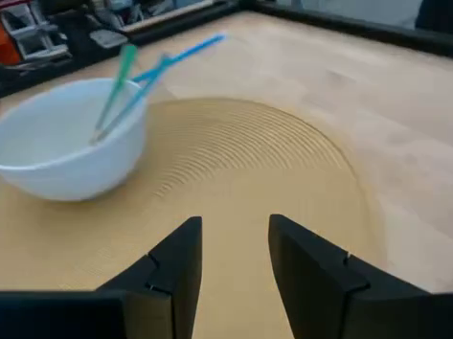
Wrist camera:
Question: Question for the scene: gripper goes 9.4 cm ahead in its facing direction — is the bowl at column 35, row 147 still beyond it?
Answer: Yes.

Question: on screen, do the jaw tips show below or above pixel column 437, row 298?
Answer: Above.

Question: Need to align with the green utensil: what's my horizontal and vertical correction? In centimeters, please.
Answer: Left: 10.5 cm / up: 2.3 cm.

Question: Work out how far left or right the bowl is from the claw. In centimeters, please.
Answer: Left: 18.9 cm.

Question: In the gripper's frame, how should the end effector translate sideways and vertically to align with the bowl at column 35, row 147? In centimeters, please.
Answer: Left: 18.9 cm / down: 3.3 cm.

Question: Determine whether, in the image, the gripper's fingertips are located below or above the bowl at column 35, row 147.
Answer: Below.

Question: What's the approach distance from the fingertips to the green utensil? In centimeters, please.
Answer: 23.5 cm.

